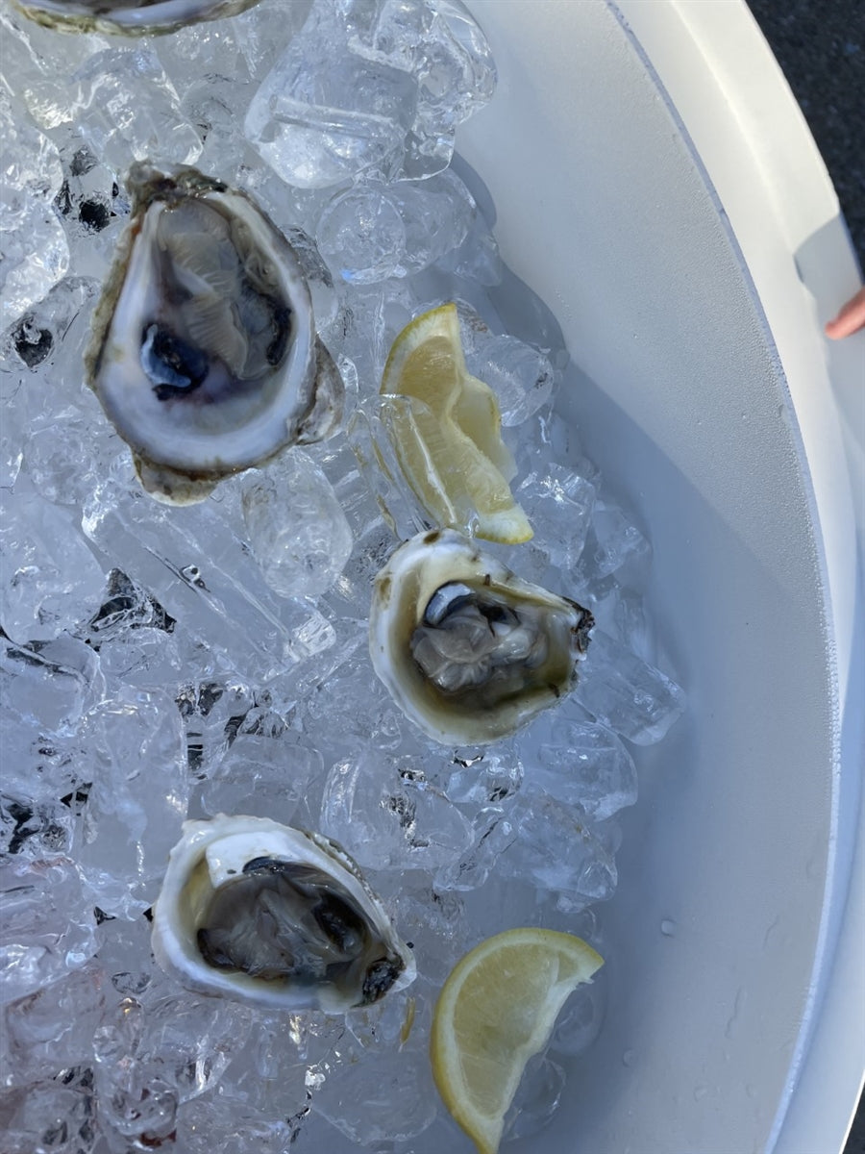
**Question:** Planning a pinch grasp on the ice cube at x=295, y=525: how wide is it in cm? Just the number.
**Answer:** 2.6

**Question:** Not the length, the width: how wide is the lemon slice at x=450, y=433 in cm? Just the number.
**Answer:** 3.0

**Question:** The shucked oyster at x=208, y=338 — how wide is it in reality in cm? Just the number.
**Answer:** 5.9

